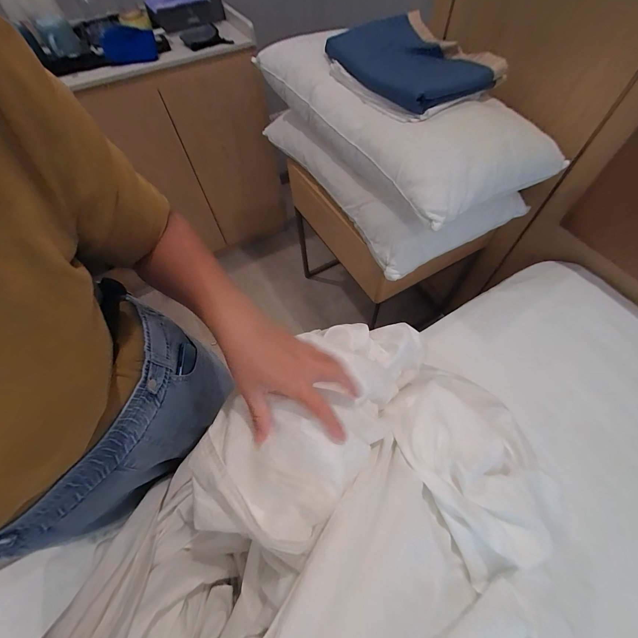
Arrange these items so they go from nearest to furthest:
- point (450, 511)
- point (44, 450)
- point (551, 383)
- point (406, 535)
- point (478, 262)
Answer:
point (44, 450)
point (406, 535)
point (450, 511)
point (551, 383)
point (478, 262)

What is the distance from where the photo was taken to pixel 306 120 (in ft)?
2.327

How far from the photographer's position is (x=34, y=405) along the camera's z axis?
185 mm

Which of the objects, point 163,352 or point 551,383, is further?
point 551,383

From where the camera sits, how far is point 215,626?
335 mm

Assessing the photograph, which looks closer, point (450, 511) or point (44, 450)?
point (44, 450)

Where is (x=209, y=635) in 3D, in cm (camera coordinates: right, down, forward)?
(-11.9, 34.5, 32.7)

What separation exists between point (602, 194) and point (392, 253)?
1.605ft

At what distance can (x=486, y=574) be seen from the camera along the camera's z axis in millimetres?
397

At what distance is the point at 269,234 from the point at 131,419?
4.694 feet

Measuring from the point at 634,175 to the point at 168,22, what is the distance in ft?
4.319

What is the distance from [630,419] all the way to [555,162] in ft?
1.792

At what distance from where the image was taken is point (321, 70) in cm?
67.1

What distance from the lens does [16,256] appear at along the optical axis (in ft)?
0.514

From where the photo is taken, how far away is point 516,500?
37.8 cm

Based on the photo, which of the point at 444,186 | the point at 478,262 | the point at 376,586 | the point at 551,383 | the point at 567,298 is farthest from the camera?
the point at 478,262

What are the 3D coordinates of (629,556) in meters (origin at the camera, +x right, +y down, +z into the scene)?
(0.504, 0.385, 0.472)

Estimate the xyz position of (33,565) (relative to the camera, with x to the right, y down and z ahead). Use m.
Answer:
(-0.475, 0.411, 0.504)

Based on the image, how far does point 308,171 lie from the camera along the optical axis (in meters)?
0.840

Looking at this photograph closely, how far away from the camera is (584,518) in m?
0.501

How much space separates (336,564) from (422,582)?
140 mm

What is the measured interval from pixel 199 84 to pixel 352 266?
0.773 meters

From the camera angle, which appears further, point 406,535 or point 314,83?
point 314,83
